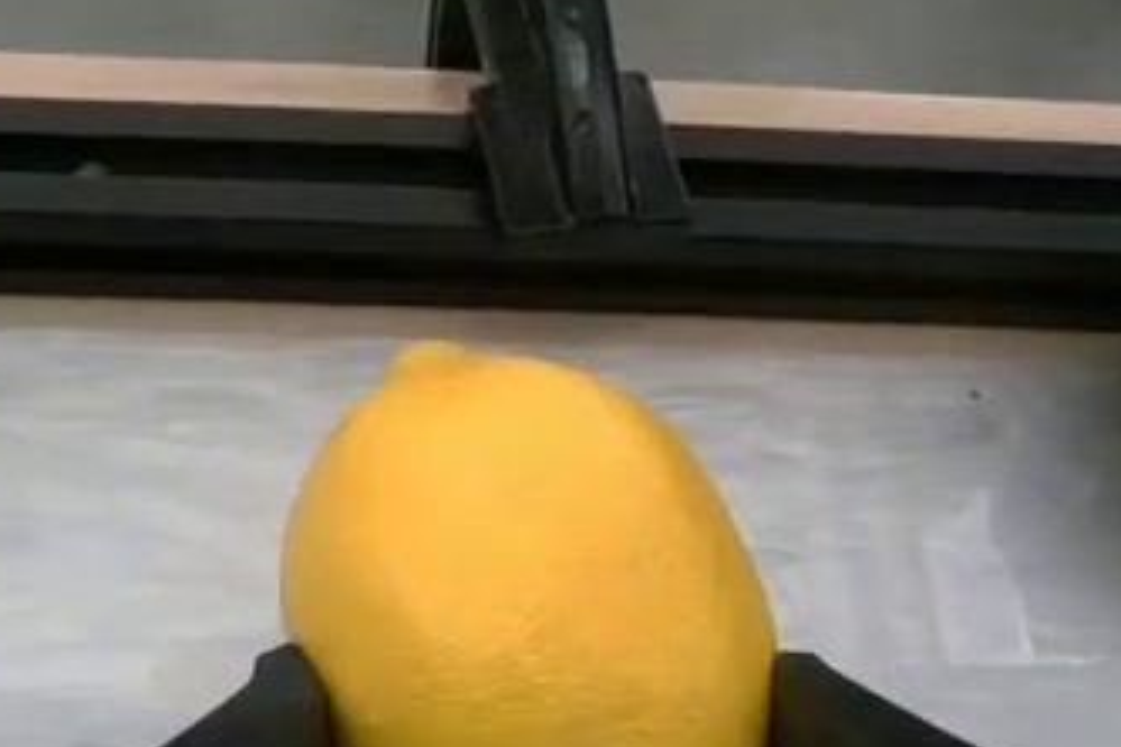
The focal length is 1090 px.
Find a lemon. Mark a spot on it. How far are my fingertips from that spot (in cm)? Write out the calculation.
Where the fingertips would meet: at (550, 713), depth ≈ 11.0 cm
Lemon: at (523, 600), depth ≈ 9.2 cm
Ahead = object depth - fingertip depth = 9.2 - 11.0 = -1.8 cm
Right of the fingertips ≈ -0.4 cm
Down from the fingertips ≈ -1.2 cm
Distance = √(ahead² + right² + down²) = √((-1.8)² + (-0.4)² + (-1.2)²) = 2.2 cm
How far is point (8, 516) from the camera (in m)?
0.141
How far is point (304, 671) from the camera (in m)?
0.101
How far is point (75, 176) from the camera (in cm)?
14.5
